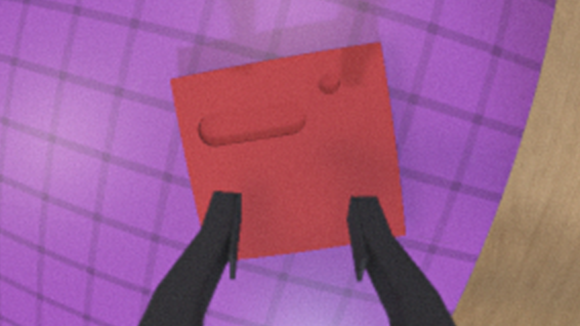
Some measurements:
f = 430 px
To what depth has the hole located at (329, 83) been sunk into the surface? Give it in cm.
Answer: roughly 0.4 cm
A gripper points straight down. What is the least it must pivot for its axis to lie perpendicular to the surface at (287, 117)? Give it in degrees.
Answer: roughly 0 deg
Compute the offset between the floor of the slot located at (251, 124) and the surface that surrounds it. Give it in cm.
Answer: roughly 0.4 cm
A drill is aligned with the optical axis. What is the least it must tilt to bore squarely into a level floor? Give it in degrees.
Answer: roughly 13 deg
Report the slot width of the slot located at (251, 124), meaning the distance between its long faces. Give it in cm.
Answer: roughly 1.7 cm
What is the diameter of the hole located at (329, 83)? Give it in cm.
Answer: roughly 1.1 cm
